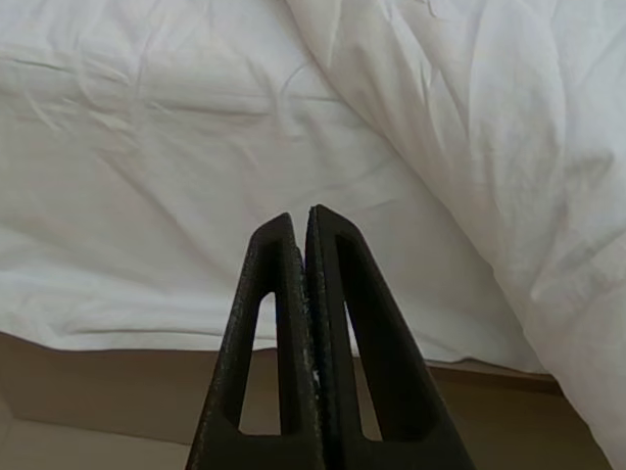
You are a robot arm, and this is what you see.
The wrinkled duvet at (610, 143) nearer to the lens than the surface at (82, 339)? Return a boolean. True
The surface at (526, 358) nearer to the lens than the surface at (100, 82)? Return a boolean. False
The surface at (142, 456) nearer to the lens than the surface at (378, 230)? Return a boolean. False
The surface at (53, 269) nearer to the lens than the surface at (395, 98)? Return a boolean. False
